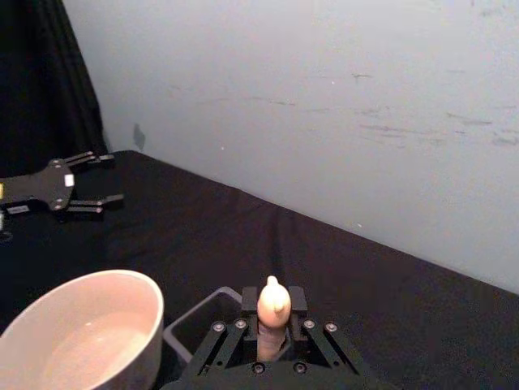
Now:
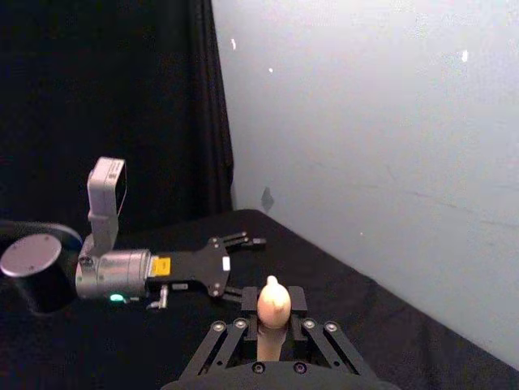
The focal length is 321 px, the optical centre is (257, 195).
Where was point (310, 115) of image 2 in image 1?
[158, 36]
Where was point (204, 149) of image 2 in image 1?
[60, 90]
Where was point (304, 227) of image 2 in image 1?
[175, 155]
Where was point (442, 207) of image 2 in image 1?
[274, 106]
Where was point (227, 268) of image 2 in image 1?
[70, 184]
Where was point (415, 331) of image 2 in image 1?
[266, 218]
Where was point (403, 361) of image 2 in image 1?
[254, 242]
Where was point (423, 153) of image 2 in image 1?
[254, 57]
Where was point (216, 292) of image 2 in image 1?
[58, 207]
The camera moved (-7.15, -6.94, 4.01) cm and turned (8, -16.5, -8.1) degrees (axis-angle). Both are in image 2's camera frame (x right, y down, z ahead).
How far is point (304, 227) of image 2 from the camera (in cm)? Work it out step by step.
Match in image 1: (175, 155)
Lens distortion: small
With the camera's turn undone = (175, 155) rotated by (-8, 16.5, 8.1) degrees = (272, 196)
Parallax in x = 272 - 304 = -32 px
Pixels from centre = 272 - 257 = 15 px
Depth = (focal length · move right - pixels from centre · move ahead) / parallax = (321 · (-7.15) - 15 · 4.01) / (-32) = (-2295.15 - 60.15) / (-32) = -2355.3 / (-32) = 73.6 cm
